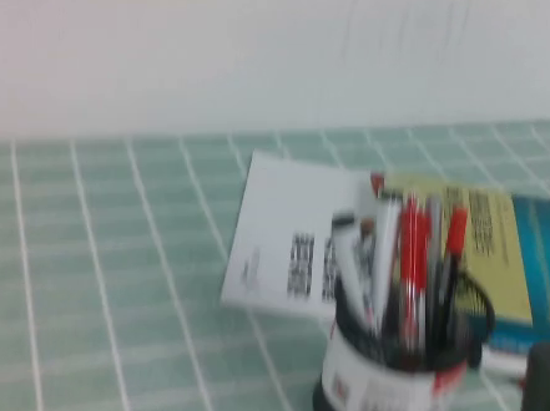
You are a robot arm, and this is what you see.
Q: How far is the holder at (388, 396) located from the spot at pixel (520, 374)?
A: 5.7 inches
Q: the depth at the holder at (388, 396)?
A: 15.9 inches
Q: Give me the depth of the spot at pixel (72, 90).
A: 25.5 inches
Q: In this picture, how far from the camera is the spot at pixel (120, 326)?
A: 19.6 inches
